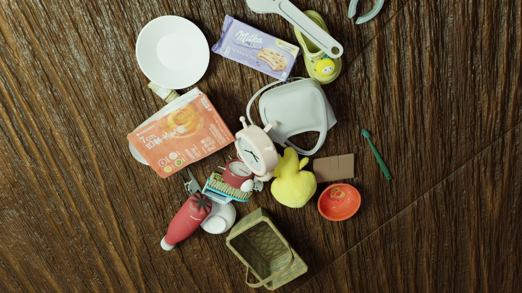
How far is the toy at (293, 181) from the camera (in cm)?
106.5
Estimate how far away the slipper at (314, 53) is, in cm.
92.4
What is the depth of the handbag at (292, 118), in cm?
101.0
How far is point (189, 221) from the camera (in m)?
1.062
